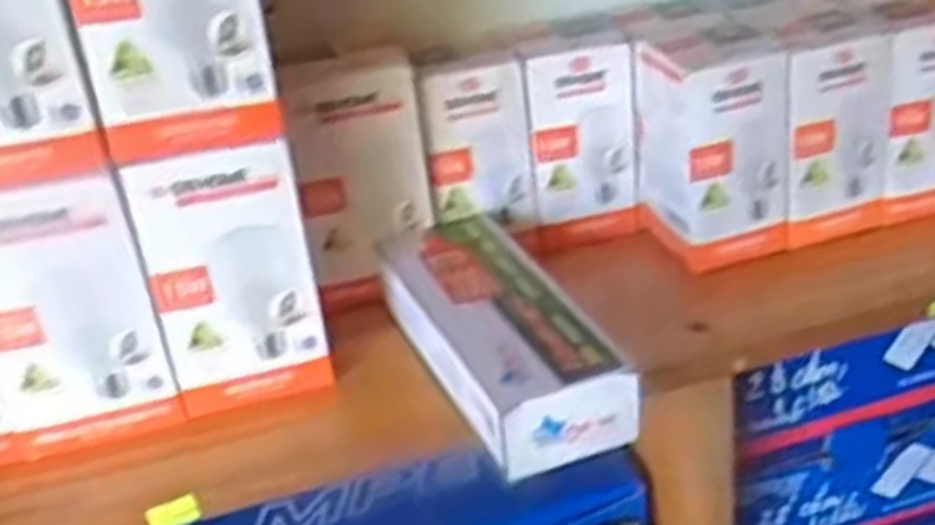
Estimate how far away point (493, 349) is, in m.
0.520
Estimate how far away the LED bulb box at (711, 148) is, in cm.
61.9
